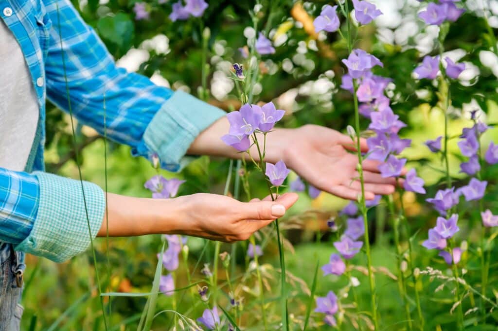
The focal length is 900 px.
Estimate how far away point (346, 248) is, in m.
1.46
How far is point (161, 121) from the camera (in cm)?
158.3
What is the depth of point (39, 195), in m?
1.23
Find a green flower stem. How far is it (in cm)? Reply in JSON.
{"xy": [281, 245], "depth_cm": 123.3}
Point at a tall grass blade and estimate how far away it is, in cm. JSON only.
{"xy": [78, 164], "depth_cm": 123.5}
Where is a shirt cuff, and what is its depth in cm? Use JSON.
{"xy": [177, 129], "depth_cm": 157.8}
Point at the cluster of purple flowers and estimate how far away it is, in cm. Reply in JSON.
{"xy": [379, 118], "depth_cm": 142.3}
